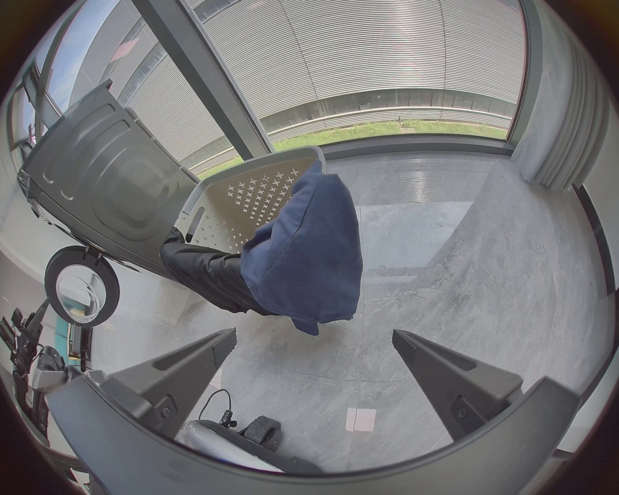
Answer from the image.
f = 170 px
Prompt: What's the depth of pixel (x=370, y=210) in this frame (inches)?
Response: About 24 in.

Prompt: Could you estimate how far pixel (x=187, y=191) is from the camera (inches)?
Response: About 21 in.

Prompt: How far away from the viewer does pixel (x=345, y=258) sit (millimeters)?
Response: About 229 mm.

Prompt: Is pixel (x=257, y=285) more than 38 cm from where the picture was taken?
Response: No.

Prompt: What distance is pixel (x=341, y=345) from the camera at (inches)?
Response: About 17 in.

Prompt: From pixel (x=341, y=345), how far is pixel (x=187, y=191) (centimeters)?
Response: About 76 cm.

